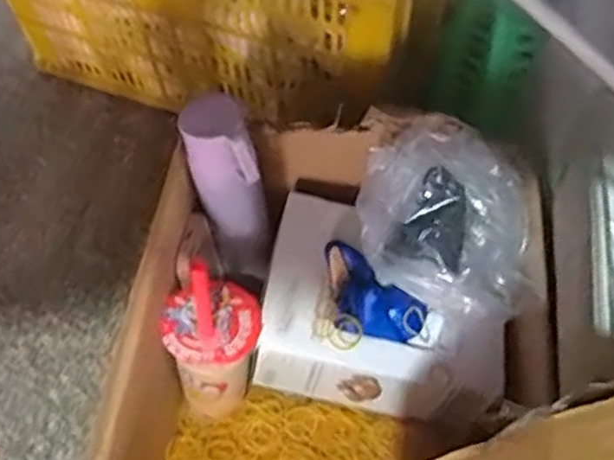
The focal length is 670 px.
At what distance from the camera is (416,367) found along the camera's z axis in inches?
23.91

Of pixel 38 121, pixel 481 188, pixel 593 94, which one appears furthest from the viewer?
pixel 38 121

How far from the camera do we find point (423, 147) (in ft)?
1.984

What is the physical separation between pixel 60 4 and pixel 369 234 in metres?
0.551

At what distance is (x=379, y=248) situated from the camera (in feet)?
2.045

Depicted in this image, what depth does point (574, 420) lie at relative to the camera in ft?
0.904

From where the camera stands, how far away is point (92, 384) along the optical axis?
0.750 metres

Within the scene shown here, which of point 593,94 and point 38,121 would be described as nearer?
point 593,94

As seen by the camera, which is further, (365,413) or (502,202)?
(365,413)

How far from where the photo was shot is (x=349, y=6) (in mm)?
692

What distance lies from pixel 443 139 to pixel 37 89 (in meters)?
0.674

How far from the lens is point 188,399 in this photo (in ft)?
2.135

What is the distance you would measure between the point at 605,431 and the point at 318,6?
56.9 centimetres

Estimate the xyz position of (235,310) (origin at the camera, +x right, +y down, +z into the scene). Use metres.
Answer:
(-0.064, 0.073, 0.603)

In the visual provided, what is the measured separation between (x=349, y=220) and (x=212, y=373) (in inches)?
7.87

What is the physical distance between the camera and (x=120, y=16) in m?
0.850

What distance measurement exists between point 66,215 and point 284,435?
0.450 meters

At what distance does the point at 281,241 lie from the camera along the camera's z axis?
658 mm

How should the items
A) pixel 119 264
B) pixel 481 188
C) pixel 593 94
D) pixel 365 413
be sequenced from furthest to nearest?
pixel 119 264 → pixel 365 413 → pixel 481 188 → pixel 593 94

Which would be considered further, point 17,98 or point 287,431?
point 17,98

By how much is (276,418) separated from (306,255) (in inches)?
6.25

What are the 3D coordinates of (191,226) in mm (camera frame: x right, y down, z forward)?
(-113, -4, 650)

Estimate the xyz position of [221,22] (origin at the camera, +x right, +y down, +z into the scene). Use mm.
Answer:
(-101, -246, 784)
